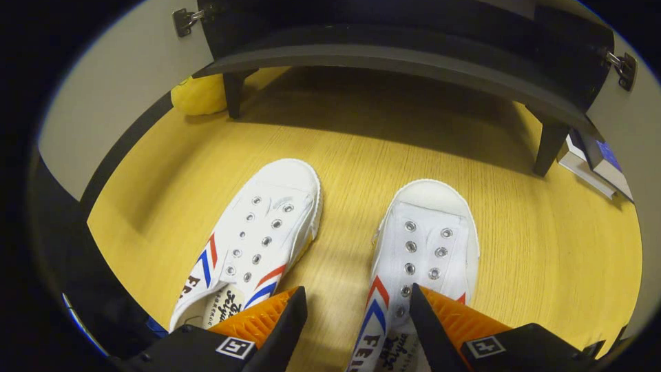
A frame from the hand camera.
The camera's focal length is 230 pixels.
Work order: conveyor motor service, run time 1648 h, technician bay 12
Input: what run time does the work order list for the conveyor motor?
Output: The work order lists a run time of 1648 h.
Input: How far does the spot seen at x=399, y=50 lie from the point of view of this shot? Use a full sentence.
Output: From the viewpoint of this photo, the spot seen at x=399, y=50 is 0.164 meters away.
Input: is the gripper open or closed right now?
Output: It's open
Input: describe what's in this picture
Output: A wide-angle view past two orange-and-black gripper fingers shows a pair of white sneakers with red and blue stripes on a light wood-look surface, with a dark raised shelf behind them, a yellow item at the left and what look like books or boxes at the right.
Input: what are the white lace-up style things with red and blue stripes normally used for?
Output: They're shoes, worn on the feet for walking or sport.
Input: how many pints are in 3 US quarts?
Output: 6 pints
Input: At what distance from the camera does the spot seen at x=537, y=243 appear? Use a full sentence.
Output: From the lens, the spot seen at x=537, y=243 is about 0.143 meters away.
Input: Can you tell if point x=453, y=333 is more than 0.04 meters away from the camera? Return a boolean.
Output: True
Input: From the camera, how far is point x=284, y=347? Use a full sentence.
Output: Seen from the camera, point x=284, y=347 lies at a depth of 0.084 meters.
